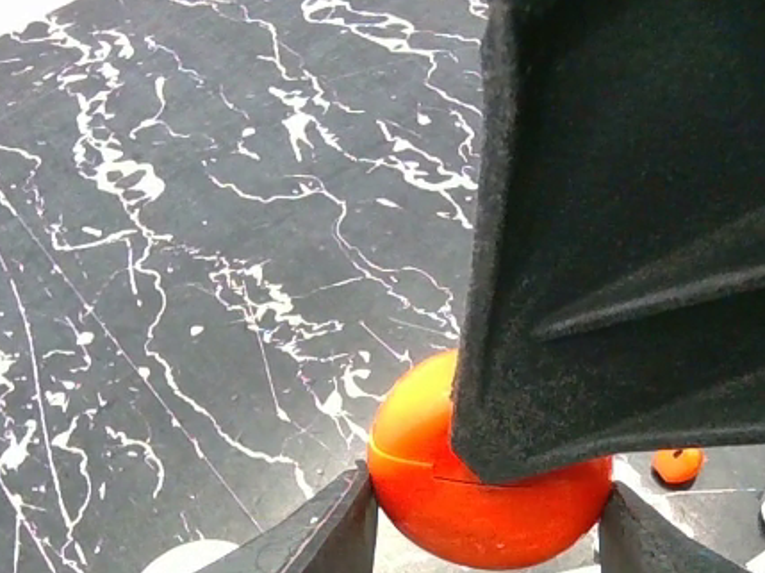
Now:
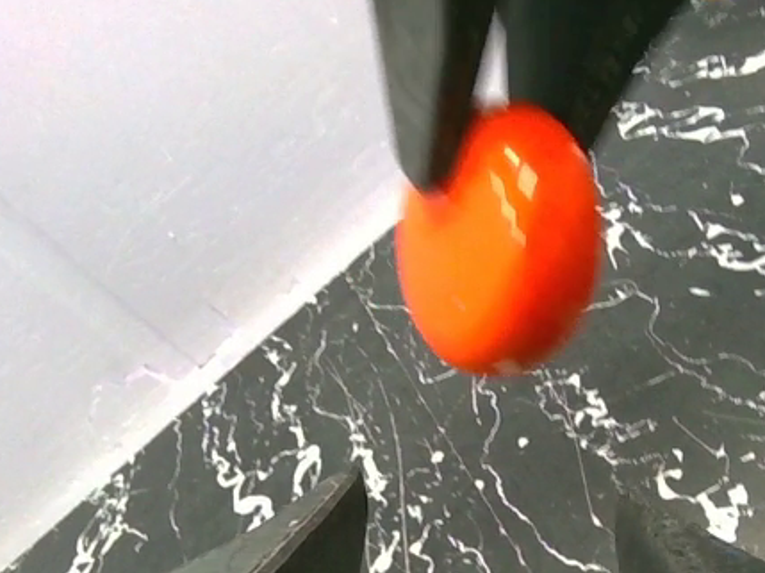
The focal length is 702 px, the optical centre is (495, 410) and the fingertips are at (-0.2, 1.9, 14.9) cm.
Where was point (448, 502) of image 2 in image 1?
[103, 390]
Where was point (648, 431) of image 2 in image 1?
[335, 331]
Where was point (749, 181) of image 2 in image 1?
[435, 104]
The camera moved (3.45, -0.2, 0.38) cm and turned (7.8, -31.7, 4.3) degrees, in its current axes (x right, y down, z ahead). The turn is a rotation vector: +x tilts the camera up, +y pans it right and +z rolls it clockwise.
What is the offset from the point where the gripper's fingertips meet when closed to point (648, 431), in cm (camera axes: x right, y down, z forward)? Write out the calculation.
Same point in image 1: (335, 331)
Lens distortion: small
With the camera's turn undone = (335, 331) rotated by (-7.8, 31.7, -4.3) degrees = (733, 426)
Shift in x = 733 − 648 = 85 px
Pixels from centre = 733 − 495 = 238 px
Depth = (focal length × move right − pixels from centre × move ahead) ÷ shift = (702 × 3.45 − 238 × 0.38) ÷ 85 = (2421.9 − 90.44) ÷ 85 = 2331.46 ÷ 85 = 27.4 cm
Right of the camera = (x − centre x) × depth ÷ focal length = (648 − 495) × 27.4 ÷ 702 = 6.0 cm
Down from the camera = (y − centre y) × depth ÷ focal length = (431 − 410) × 27.4 ÷ 702 = 0.8 cm
Offset = (right, down, depth) − fingertips = (6.0, 0.8, 27.4) − (-0.2, 1.9, 14.9) = (6.2, -1.1, 12.5) cm
Between the fingers? no
